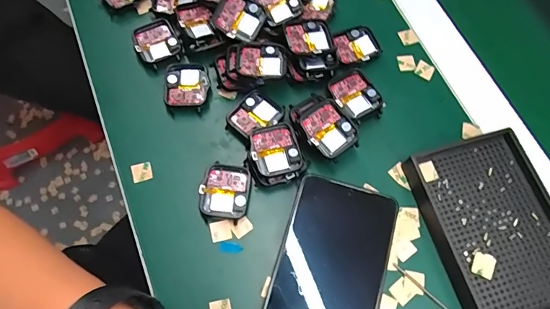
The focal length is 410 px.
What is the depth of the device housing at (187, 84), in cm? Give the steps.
Edges: (198, 64), (198, 112)
Real size ≈ 4.2 cm
Size in the image = 112 - 64 = 48 px
Depth = focal length · real size / size in the image = 410 · 4.2 / 48 = 35.9 cm
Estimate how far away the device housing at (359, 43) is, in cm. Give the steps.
Edges: (335, 53), (376, 40)
Real size ≈ 3.9 cm
Size in the image = √((376 - 335)² + (53 - 40)²) = 43 px
Depth = focal length · real size / size in the image = 410 · 3.9 / 43 = 37.2 cm
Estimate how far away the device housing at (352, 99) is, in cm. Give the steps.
Edges: (340, 74), (378, 118)
Real size ≈ 5.0 cm
Size in the image = √((378 - 340)² + (118 - 74)²) = 58 px
Depth = focal length · real size / size in the image = 410 · 5.0 / 58 = 35.3 cm
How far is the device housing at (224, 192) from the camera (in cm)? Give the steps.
Edges: (218, 161), (218, 220)
Real size ≈ 4.7 cm
Size in the image = 220 - 161 = 59 px
Depth = focal length · real size / size in the image = 410 · 4.7 / 59 = 32.7 cm
